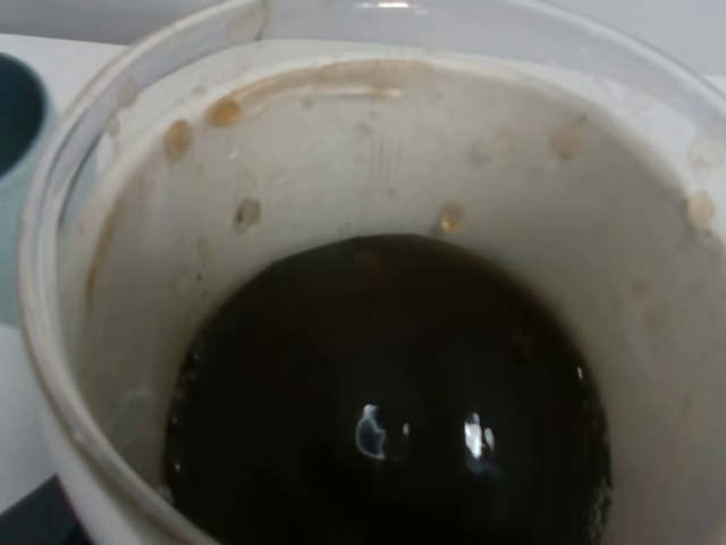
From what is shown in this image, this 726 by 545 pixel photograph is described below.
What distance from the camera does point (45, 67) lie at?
0.383 metres

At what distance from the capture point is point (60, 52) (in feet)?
1.284

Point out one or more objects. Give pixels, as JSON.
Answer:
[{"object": "beverage", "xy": [386, 397]}, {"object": "inner wall", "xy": [373, 147]}]
